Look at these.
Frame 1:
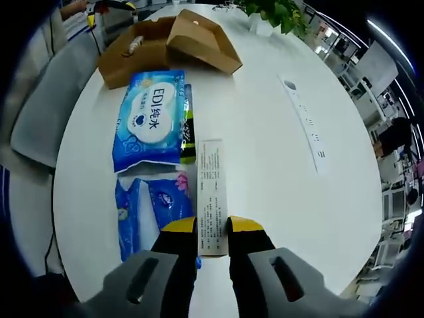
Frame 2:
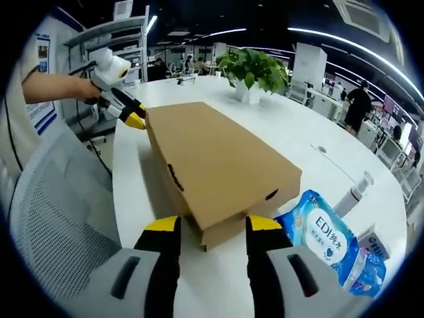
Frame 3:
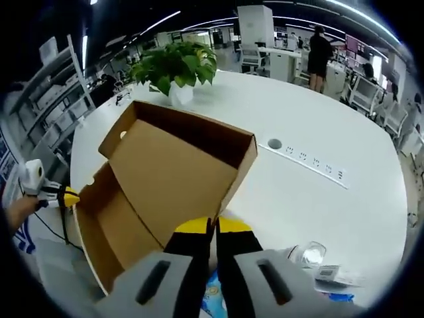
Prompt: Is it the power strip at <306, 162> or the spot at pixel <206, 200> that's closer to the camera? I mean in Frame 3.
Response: The spot at pixel <206, 200>.

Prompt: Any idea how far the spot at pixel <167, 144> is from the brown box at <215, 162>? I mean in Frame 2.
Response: About 7.1 cm, straight-line.

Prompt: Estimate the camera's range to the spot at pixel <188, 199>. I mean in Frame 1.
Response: Estimated at 14.3 cm.

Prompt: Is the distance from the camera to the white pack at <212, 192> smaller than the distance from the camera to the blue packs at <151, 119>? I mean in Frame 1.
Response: yes

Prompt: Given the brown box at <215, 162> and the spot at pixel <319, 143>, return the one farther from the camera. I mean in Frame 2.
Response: the spot at pixel <319, 143>

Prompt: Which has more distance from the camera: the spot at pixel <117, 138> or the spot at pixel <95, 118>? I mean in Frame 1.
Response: The spot at pixel <95, 118> is farther.

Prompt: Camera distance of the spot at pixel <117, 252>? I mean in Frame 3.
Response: I'd say 19.8 cm.

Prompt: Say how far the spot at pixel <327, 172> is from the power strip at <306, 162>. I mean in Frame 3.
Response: It's about 6.8 cm.

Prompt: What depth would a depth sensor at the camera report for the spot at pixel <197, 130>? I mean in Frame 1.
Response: The camera is 22.4 cm from the spot at pixel <197, 130>.

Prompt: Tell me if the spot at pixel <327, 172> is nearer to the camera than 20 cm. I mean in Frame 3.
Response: no

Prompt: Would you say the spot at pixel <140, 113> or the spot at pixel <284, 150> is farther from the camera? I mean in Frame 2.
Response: The spot at pixel <284, 150> sits farther back.

